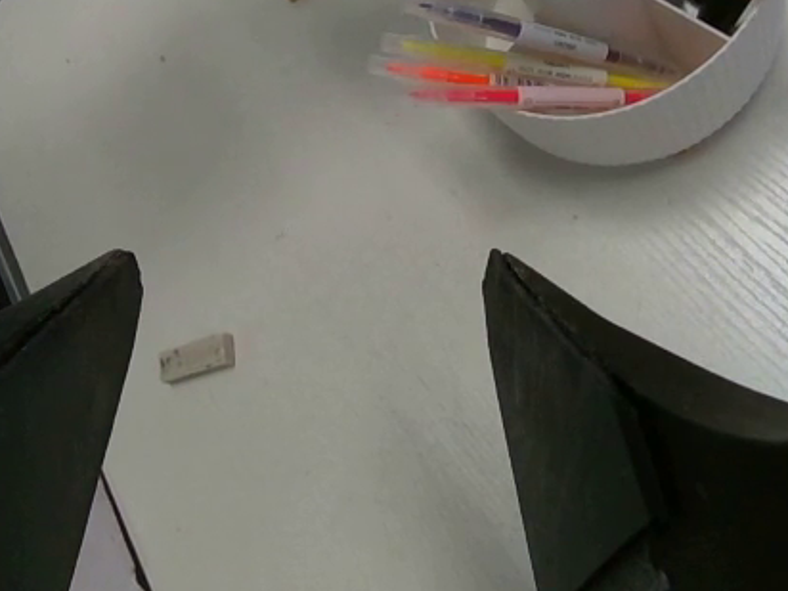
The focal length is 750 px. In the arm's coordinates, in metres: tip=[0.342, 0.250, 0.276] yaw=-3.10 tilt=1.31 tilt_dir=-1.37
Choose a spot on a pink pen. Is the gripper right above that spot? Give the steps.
Pink pen: at (530, 96)
Going straight down, the gripper lands at: (605, 392)
Error right in the picture ≈ 0.005 m (as if seen from straight overhead; perspective puts the point's pixel left of the landing spot)
Error up in the picture ≈ 0.110 m
Picture right, in the arm's axes = (cos(yaw), sin(yaw)) = (cos(-3.10), sin(-3.10)) = (-0.999, -0.042)
Picture up, in the arm's axes = (-sin(yaw), cos(yaw)) = (0.042, -0.999)
Move = error right × picture right + error up × picture up = 0.005 × (-0.999, -0.042) + 0.110 × (0.042, -0.999) = (0.000, -0.110) m
Target = tip + move = (0.342, 0.250) + (0.000, -0.110) = (0.342, 0.140) m
Distance to move = √(0.000² + (-0.110)²) = 0.110 m
Lined up (within 0.02 m)? 0.110 ≥ 0.02, so no
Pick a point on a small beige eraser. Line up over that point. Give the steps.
Small beige eraser: at (213, 354)
Going straight down, the gripper lands at: (605, 392)
Error right in the picture ≈ -0.236 m
Error up in the picture ≈ 0.033 m
Picture right, in the arm's axes = (cos(yaw), sin(yaw)) = (cos(-3.10), sin(-3.10)) = (-0.999, -0.042)
Picture up, in the arm's axes = (-sin(yaw), cos(yaw)) = (0.042, -0.999)
Move = error right × picture right + error up × picture up = -0.236 × (-0.999, -0.042) + 0.033 × (0.042, -0.999) = (0.237, -0.023) m
Target = tip + move = (0.342, 0.250) + (0.237, -0.023) = (0.579, 0.227) m
Distance to move = √(0.237² + (-0.023)²) = 0.238 m
Lined up before the move (within 0.02 m)? 0.238 ≥ 0.02, so no
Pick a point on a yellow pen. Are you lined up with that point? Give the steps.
Yellow pen: at (467, 58)
Going straight down, the gripper lands at: (605, 392)
Error right in the picture ≈ -0.017 m
Error up in the picture ≈ 0.127 m
Picture right, in the arm's axes = (cos(yaw), sin(yaw)) = (cos(-3.10), sin(-3.10)) = (-0.999, -0.042)
Picture up, in the arm's axes = (-sin(yaw), cos(yaw)) = (0.042, -0.999)
Move = error right × picture right + error up × picture up = -0.017 × (-0.999, -0.042) + 0.127 × (0.042, -0.999) = (0.022, -0.126) m
Target = tip + move = (0.342, 0.250) + (0.022, -0.126) = (0.364, 0.124) m
Distance to move = √(0.022² + (-0.126)²) = 0.128 m
Lined up (within 0.02 m)? 0.128 ≥ 0.02, so no
